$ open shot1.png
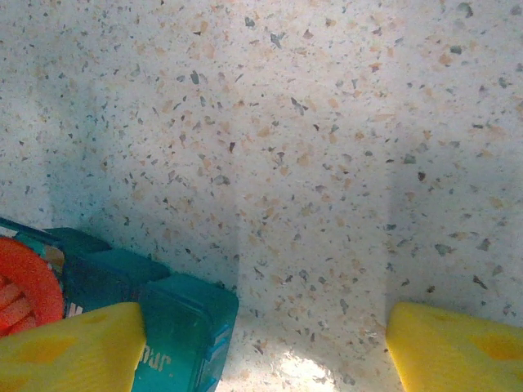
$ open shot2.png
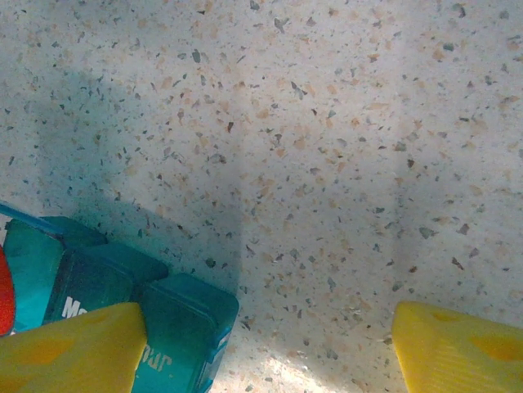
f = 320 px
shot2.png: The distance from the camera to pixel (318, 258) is 103 mm.
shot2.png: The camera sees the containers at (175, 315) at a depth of 94 mm.
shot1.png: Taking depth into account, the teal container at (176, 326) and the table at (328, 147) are 70 mm apart.
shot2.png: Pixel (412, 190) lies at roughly 95 mm from the camera.
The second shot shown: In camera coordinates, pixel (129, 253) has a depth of 114 mm.
